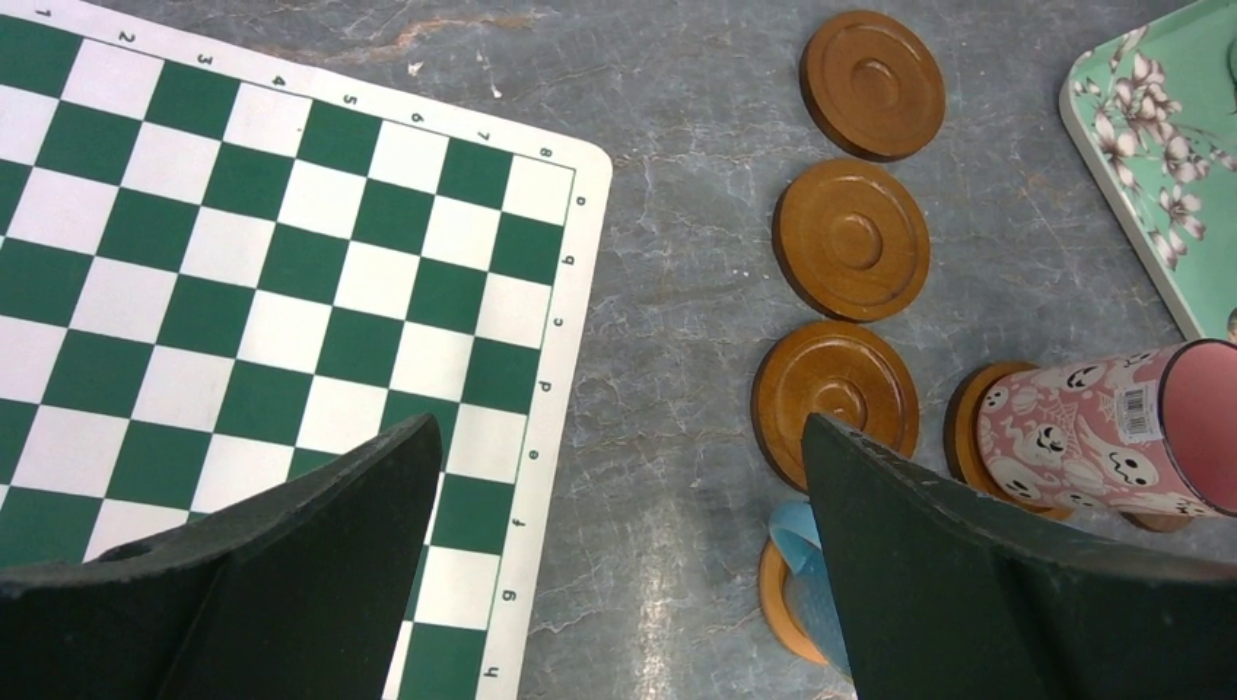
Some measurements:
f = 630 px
1. Give your best guess for how wide the brown coaster at column 852, row 247 is.
Around 10.8 cm.
2. Tell me the distance between the flowered tray at column 1148, row 94 and the brown coaster at column 852, row 247.
Around 32.6 cm.
3. closest to cam between the flowered tray and the brown coaster at column 852, row 247?
The brown coaster.
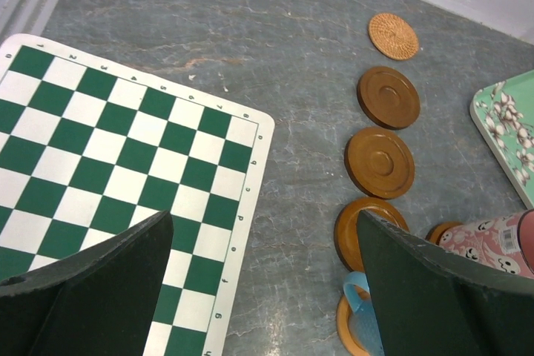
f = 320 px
4. Tell me the distance between the blue mug at column 362, row 322 and the brown coaster at column 389, row 99.
Around 33.9 cm.
5. closest to cam between the brown coaster at column 389, row 99 and the blue mug?
The blue mug.
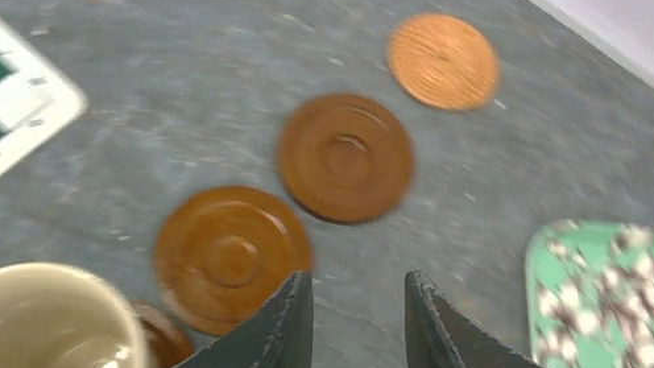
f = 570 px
6. Tell me the distance between the brown coaster at column 346, row 152 and the cup at column 36, row 323.
Around 24.8 cm.
7. closest to cam between the brown coaster at column 346, row 152 and the cup at column 36, row 323?
The cup.
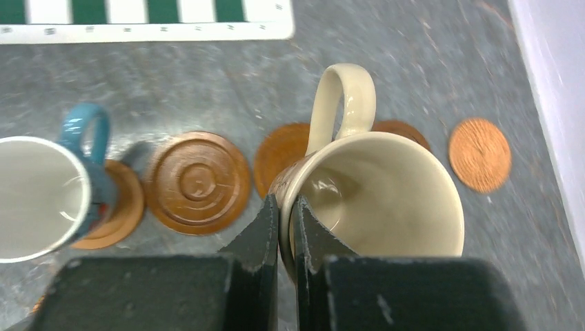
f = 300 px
8. Tell me the distance between the orange coaster at column 125, row 220 and the brown coaster at column 198, row 172.
Around 8.5 cm.
